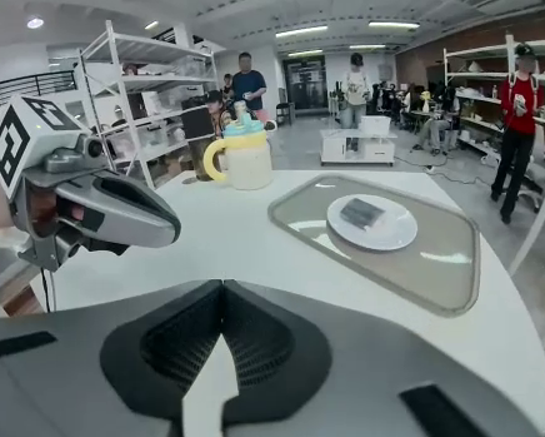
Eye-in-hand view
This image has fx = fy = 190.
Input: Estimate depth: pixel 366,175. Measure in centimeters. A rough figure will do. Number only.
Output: 50
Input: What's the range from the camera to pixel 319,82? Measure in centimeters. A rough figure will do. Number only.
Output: 503
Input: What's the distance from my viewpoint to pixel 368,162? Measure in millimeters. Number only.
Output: 2430
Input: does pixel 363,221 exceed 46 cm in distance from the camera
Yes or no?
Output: No.
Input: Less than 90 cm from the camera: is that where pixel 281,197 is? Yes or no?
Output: Yes.
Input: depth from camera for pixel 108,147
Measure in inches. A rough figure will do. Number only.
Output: 60
